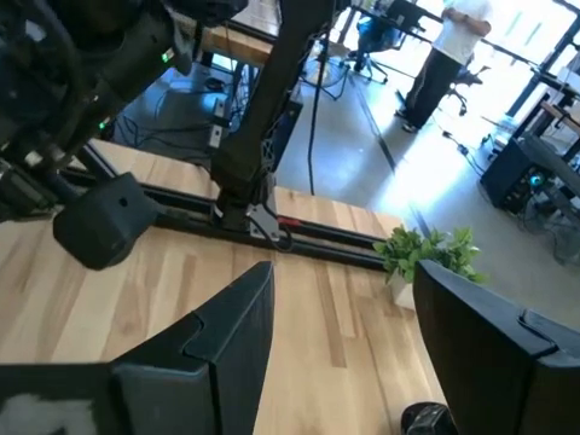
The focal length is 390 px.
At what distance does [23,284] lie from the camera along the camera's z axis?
1.550 feet

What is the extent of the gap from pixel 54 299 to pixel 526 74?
5.189 m

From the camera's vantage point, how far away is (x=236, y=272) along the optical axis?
23.62 inches

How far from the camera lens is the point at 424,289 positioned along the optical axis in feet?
0.318

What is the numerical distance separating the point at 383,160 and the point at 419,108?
1.135 metres

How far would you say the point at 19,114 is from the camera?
0.607 feet

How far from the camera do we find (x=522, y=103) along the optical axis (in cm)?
442.7

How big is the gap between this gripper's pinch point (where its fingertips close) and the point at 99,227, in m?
0.177

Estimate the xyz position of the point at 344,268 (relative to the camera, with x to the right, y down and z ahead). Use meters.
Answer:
(0.098, 0.091, 0.693)

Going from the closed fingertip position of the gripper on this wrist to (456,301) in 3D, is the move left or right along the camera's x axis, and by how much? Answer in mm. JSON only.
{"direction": "right", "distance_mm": 17}

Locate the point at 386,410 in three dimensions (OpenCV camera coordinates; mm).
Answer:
(127, 253, 509)

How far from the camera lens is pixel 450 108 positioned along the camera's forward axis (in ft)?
15.807

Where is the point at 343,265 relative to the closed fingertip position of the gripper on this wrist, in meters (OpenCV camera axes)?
(0.079, 0.067, 0.589)

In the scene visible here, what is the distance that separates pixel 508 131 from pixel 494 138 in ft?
1.189

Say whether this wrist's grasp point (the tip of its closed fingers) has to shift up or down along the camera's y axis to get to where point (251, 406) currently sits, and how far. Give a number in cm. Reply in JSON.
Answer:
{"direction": "down", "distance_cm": 2.3}

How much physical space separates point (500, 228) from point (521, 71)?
7.915ft

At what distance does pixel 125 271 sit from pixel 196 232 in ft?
0.415

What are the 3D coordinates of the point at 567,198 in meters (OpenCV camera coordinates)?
(2.405, -0.162, 3.229)

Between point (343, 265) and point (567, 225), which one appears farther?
point (567, 225)

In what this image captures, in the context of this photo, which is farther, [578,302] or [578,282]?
[578,282]

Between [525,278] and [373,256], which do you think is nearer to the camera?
[373,256]

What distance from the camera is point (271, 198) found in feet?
2.375

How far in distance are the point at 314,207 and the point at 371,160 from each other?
2.442 m

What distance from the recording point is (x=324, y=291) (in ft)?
2.076

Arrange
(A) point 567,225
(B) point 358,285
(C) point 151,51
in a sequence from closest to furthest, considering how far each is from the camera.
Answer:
(C) point 151,51
(B) point 358,285
(A) point 567,225

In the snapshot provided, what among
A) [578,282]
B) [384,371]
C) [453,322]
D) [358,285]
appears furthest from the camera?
[578,282]

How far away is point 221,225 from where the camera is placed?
2.071ft
